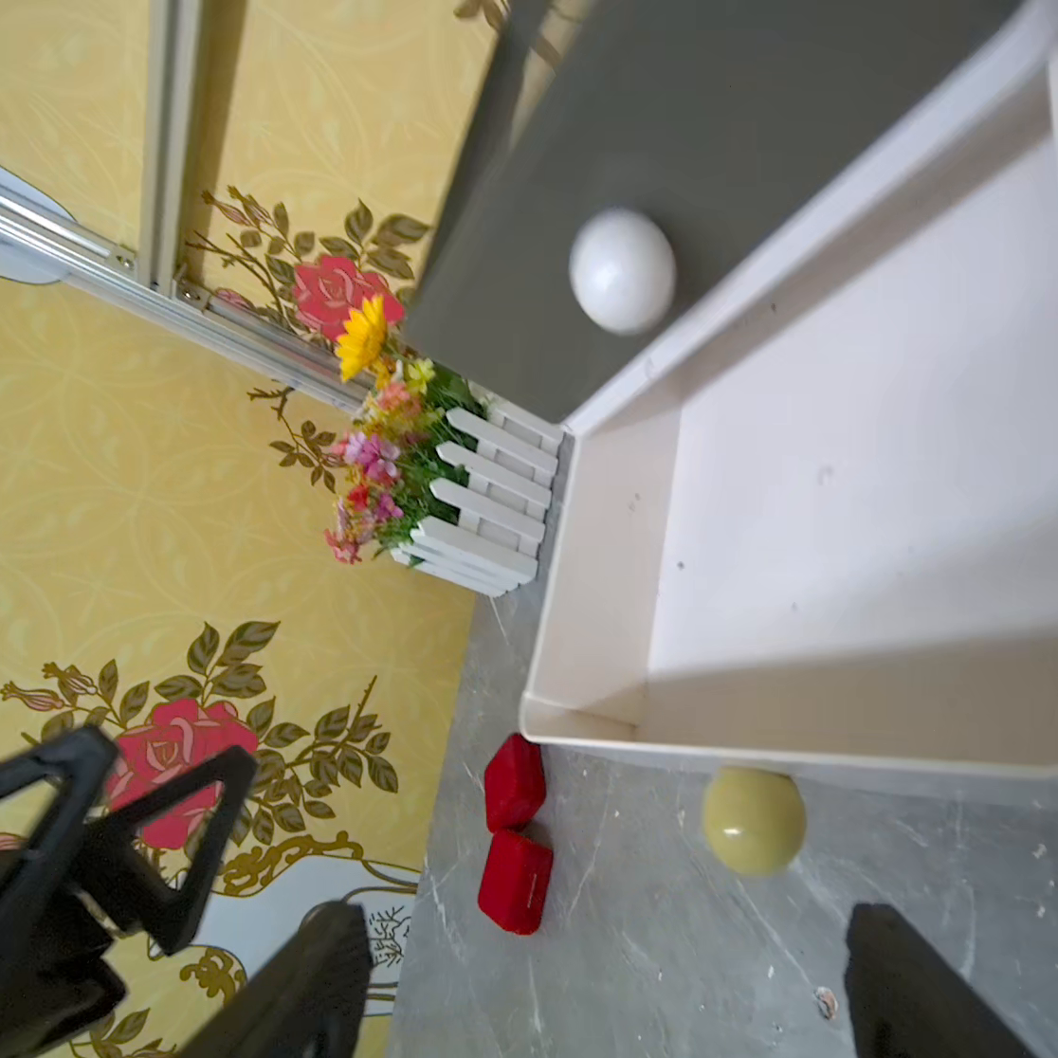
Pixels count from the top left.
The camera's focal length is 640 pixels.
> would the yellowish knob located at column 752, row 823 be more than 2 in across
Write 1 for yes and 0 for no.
0
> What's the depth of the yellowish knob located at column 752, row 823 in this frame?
Roughly 0.172 m.
